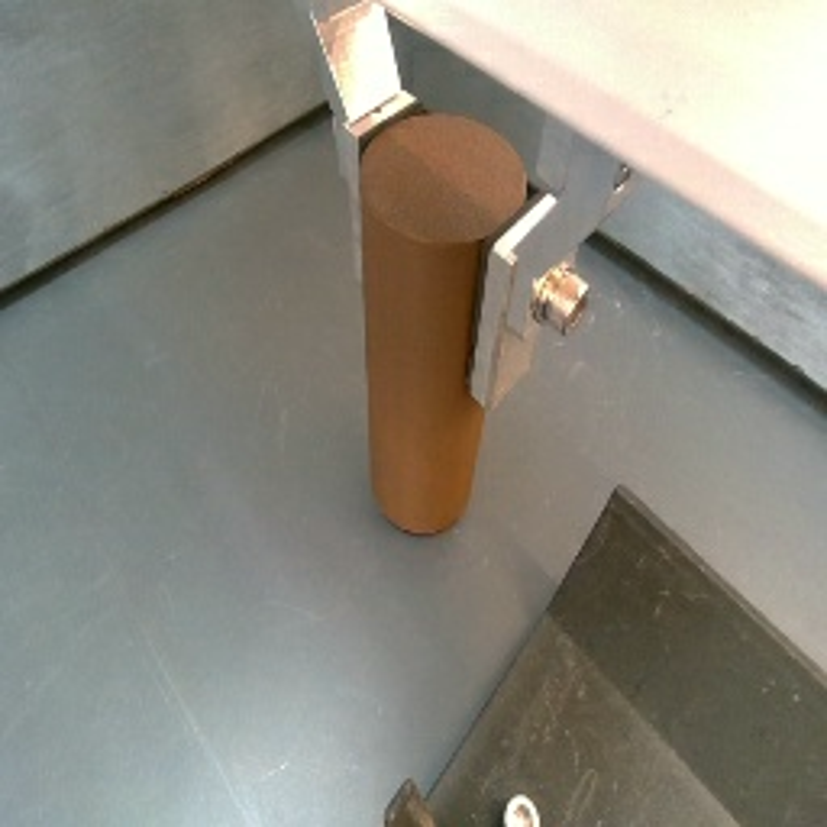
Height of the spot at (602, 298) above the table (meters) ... 0.000
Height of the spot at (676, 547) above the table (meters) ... 0.036
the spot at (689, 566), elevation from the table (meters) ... 0.036
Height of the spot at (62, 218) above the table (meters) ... 0.015
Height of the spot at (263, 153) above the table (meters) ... 0.000
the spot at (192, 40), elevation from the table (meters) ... 0.046
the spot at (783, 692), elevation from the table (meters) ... 0.031
